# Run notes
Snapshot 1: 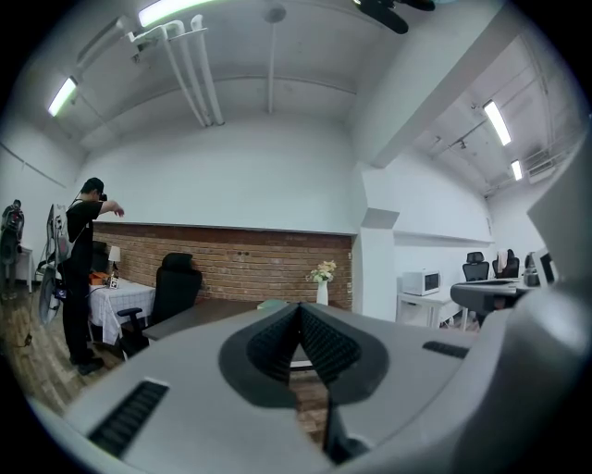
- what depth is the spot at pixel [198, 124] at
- Close to 1.32 m.
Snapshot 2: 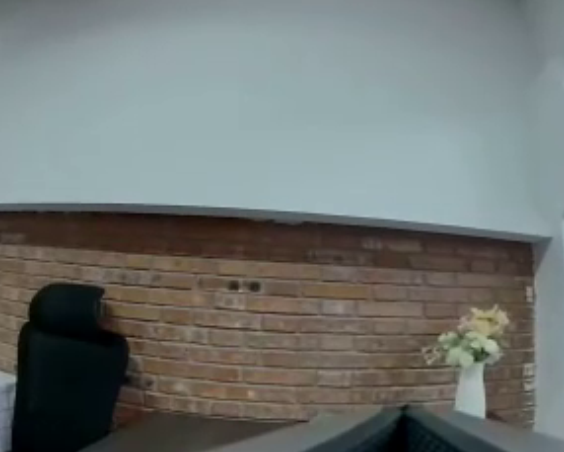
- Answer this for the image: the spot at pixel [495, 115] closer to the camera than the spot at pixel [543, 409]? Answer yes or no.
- no
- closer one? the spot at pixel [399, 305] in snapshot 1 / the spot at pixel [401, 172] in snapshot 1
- I'd say the spot at pixel [399, 305] in snapshot 1.
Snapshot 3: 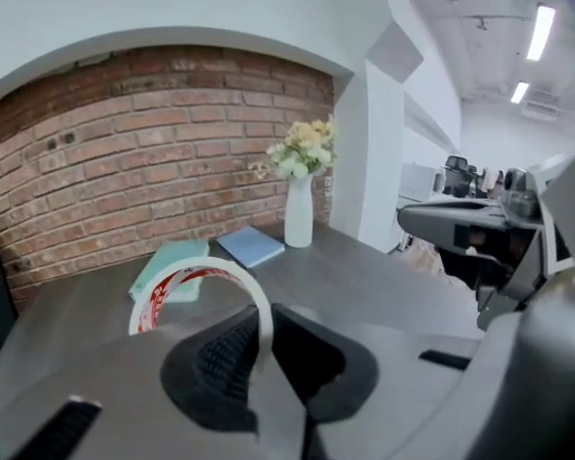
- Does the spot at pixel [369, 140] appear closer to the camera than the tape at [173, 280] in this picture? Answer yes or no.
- no
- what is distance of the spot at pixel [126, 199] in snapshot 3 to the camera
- Somewhere near 0.38 m.
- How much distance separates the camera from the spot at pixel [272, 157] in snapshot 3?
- Depth: 0.45 m.
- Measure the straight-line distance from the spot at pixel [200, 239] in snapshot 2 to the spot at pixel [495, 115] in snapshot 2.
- Best guess: 1.22 m.
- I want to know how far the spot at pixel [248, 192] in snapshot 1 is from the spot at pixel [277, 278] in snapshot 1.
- It's about 0.85 m.
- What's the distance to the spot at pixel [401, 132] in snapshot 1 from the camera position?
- Roughly 0.84 m from the viewpoint.
